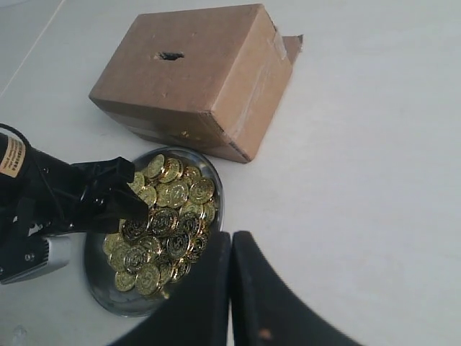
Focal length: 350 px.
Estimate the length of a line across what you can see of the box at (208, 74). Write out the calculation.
Actual size ≈ 21.6 cm
Endpoints: (124, 37), (278, 105)
Size in the image = √((278 - 124)² + (105 - 37)²) = 168 px
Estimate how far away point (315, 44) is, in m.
0.451
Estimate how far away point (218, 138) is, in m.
0.369
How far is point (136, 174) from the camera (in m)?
0.472
